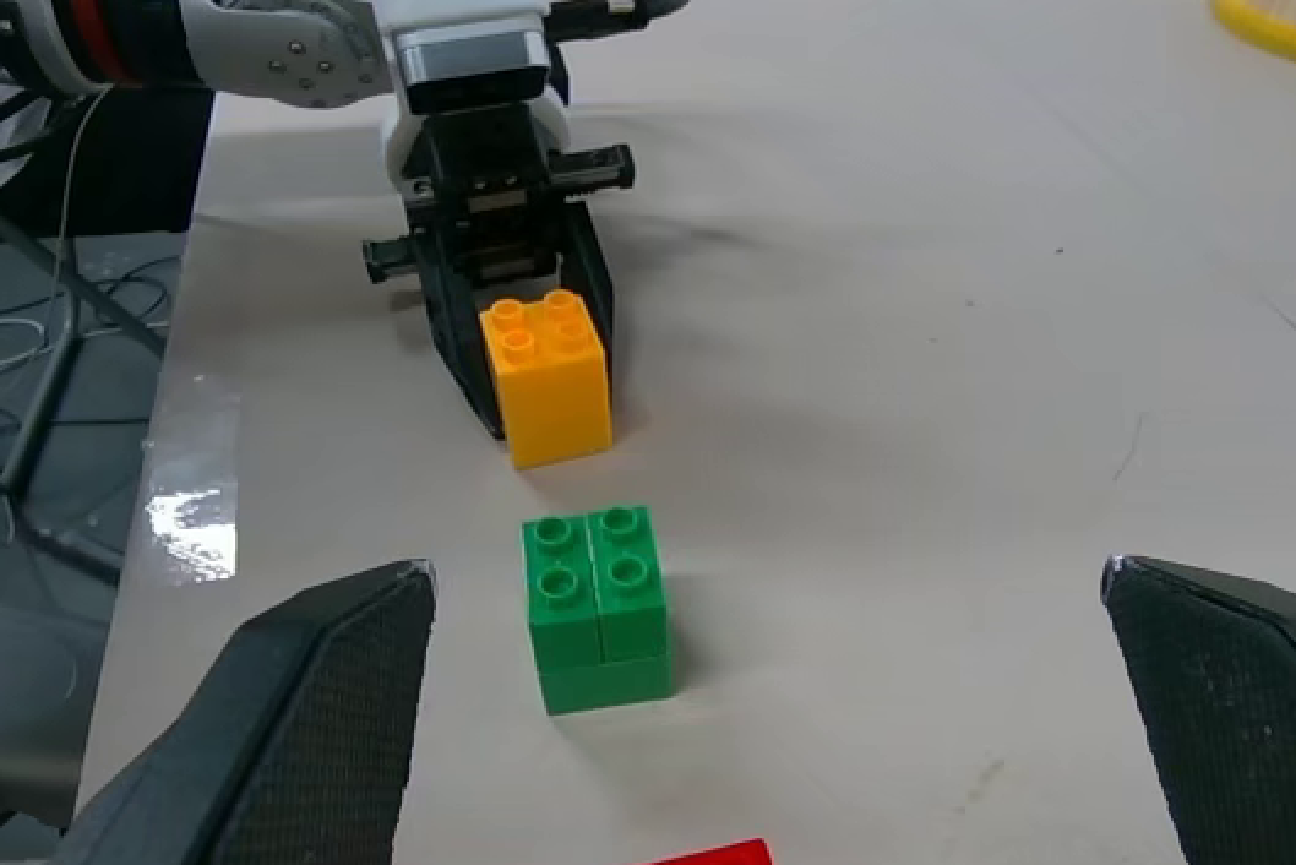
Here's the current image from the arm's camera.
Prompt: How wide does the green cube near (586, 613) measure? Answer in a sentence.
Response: I'd put it at 3.0 centimeters.

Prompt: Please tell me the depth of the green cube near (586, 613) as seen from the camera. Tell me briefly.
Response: Approximately 21.2 centimeters.

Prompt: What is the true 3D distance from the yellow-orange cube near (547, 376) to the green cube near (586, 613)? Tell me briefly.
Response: Around 8.5 centimeters.

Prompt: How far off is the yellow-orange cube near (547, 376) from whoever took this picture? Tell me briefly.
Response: Close to 27.2 centimeters.

